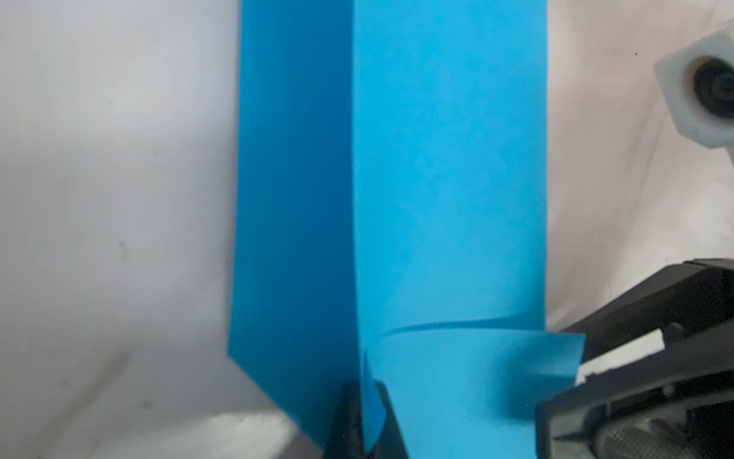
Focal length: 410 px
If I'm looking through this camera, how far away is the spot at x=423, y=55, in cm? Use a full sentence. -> In this image, the depth of the spot at x=423, y=55 is roughly 9.7 centimetres.
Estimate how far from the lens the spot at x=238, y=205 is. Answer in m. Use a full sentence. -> The camera sees the spot at x=238, y=205 at a depth of 0.078 metres.
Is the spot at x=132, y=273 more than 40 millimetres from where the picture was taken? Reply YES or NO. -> YES
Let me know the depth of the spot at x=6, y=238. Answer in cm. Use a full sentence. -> The camera sees the spot at x=6, y=238 at a depth of 5.7 centimetres.
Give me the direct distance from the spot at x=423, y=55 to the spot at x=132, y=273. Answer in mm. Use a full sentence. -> The real-world distance between the spot at x=423, y=55 and the spot at x=132, y=273 is approximately 76 millimetres.
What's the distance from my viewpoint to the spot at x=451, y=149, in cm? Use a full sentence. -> In this image, the depth of the spot at x=451, y=149 is roughly 10.9 centimetres.
